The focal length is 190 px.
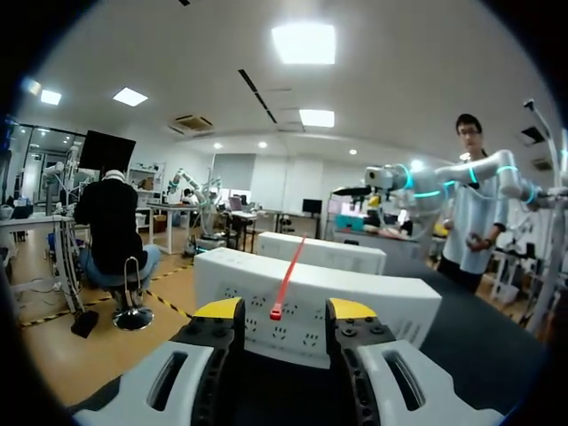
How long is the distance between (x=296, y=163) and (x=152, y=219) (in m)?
4.184

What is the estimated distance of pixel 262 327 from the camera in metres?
0.177

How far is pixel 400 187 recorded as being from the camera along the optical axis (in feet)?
1.966

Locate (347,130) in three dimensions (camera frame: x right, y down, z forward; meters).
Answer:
(1.220, -1.834, 3.420)

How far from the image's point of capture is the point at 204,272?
0.622 ft

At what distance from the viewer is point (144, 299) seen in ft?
3.996

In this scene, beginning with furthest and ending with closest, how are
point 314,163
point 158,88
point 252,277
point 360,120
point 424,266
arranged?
point 314,163 > point 360,120 > point 158,88 > point 424,266 > point 252,277

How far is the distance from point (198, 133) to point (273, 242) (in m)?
4.940

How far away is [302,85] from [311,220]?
3.503 m

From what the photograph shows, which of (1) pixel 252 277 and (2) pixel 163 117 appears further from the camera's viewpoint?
(2) pixel 163 117

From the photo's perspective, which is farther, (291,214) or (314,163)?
(314,163)

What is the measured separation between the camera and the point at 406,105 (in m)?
2.018

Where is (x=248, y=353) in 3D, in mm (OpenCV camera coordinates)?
(-47, 163, 182)

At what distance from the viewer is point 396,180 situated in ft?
1.897

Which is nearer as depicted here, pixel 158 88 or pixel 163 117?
pixel 158 88

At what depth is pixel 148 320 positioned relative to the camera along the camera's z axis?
97.1 centimetres

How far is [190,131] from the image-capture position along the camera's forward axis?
3931 millimetres

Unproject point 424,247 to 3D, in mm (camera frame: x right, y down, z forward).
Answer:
(1925, 394, 2123)

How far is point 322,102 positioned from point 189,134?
11.534 feet

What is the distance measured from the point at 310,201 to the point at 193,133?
3.665 meters

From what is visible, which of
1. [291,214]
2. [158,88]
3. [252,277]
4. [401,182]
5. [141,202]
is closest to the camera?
[252,277]

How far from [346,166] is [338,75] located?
11.975 feet

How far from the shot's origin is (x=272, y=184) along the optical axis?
5.632 m
